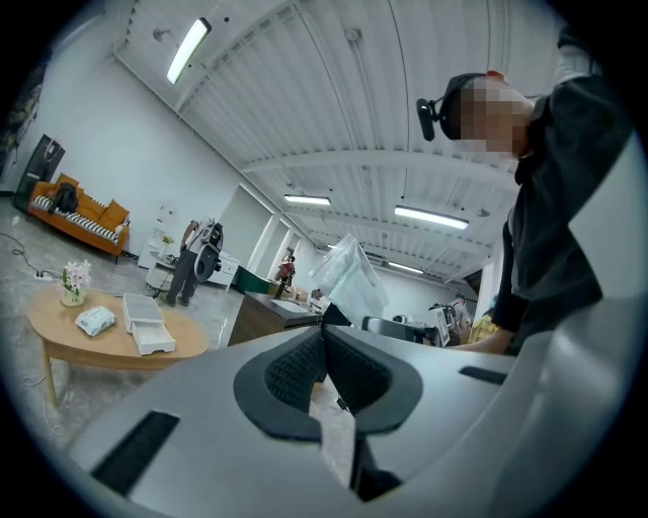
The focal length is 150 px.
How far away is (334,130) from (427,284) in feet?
17.143

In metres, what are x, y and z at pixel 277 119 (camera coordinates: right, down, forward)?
(-0.654, -1.956, 1.745)

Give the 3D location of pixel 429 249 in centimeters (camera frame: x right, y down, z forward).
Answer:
(288.7, -11.6, 361.9)

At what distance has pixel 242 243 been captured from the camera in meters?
4.042

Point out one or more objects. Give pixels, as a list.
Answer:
- bag (348, 272)
- box (145, 325)

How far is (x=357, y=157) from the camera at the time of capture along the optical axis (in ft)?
6.048

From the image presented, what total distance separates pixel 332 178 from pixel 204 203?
279.6cm

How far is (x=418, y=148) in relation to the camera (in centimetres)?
145.9

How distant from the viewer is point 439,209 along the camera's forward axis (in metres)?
2.230

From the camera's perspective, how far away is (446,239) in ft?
9.274

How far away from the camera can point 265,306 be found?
3.467ft

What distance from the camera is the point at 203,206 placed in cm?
274.7

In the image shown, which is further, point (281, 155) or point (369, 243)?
point (369, 243)

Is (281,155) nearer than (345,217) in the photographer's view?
Yes

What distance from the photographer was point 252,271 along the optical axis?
177.68 inches

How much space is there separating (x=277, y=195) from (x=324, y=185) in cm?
183.9

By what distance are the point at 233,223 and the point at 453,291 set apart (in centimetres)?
716.4

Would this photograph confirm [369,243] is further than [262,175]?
Yes
